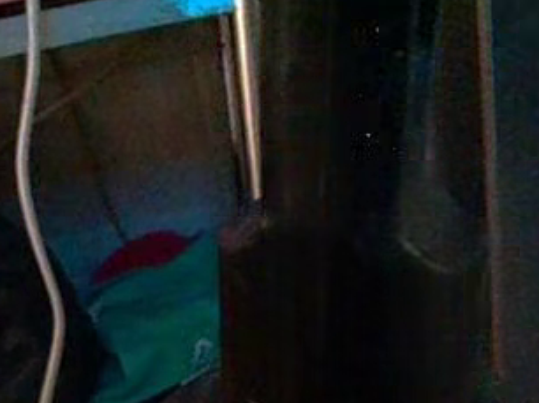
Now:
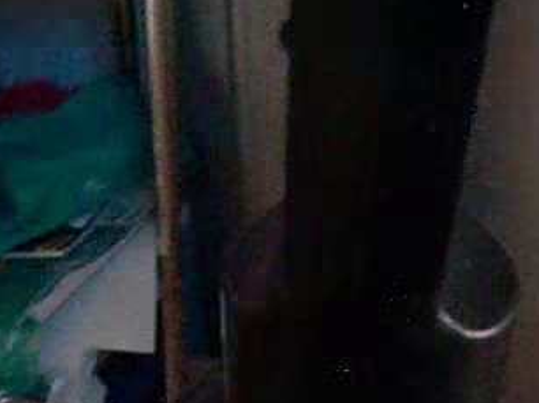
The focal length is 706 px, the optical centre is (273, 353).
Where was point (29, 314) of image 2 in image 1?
out of view
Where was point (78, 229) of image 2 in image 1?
hidden
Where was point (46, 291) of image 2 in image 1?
out of view
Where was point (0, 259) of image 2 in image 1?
out of view
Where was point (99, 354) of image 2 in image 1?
out of view
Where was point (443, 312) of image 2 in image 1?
on the gripper
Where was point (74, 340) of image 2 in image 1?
out of view
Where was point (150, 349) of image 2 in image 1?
out of view
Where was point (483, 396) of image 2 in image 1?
on the gripper
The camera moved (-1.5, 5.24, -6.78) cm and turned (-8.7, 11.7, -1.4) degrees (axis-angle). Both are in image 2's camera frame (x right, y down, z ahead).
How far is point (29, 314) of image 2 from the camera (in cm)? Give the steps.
Match in image 1: out of view, so can't triangulate
Depth by eye ≈ 56.1 cm
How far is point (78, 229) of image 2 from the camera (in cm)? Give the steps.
Match in image 1: hidden, so can't triangulate
Depth by eye ≈ 65.8 cm
